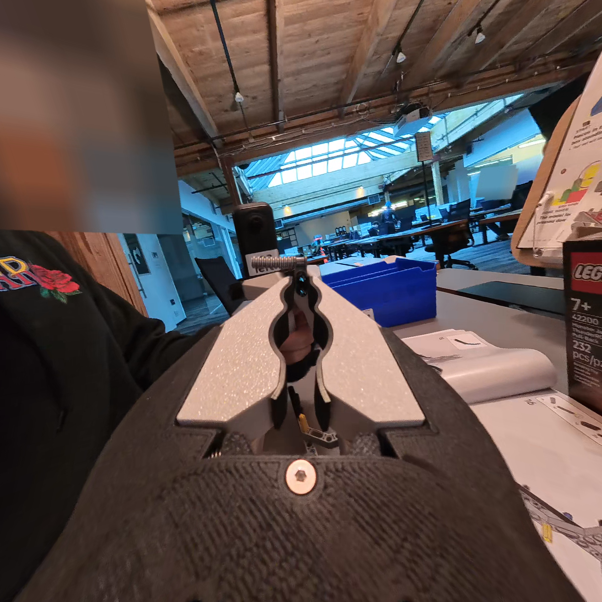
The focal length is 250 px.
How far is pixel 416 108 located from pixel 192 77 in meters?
3.677

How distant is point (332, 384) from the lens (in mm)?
72

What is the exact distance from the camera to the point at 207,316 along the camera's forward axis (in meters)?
4.945

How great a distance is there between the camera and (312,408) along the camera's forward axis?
0.299 meters

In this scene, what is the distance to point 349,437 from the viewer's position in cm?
7.1

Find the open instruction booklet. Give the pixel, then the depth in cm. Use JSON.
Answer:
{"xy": [488, 365], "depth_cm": 25.0}

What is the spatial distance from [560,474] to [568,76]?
317.44 inches

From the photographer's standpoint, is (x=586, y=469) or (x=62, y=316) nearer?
(x=586, y=469)

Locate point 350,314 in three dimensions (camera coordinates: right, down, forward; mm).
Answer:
(20, 6, 101)

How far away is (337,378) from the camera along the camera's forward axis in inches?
2.93

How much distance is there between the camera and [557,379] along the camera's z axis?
9.03 inches

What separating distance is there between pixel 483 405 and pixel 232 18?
13.353 feet

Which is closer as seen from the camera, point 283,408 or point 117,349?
point 283,408

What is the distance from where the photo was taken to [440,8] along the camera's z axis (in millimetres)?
3288

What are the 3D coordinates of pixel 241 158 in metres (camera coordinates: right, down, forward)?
(-1.118, -2.695, 4.777)

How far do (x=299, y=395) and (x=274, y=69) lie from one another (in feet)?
14.745

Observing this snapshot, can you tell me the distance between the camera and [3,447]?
7.34 inches

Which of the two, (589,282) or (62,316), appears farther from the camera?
(62,316)
